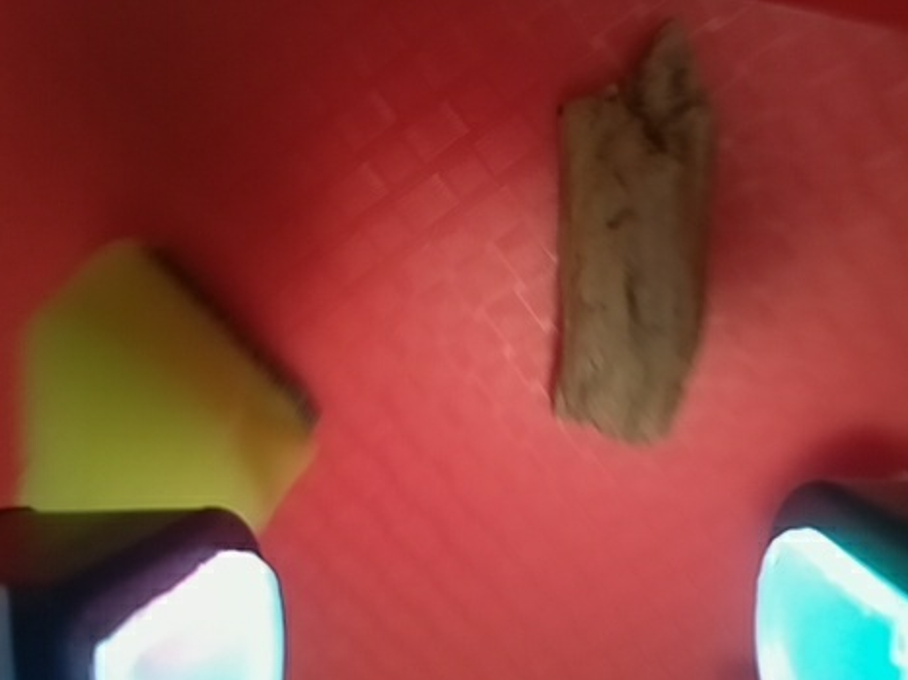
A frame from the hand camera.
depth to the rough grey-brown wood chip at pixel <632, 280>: 94 millimetres
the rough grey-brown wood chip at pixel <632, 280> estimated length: 60 millimetres
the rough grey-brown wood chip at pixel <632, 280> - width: 23 millimetres
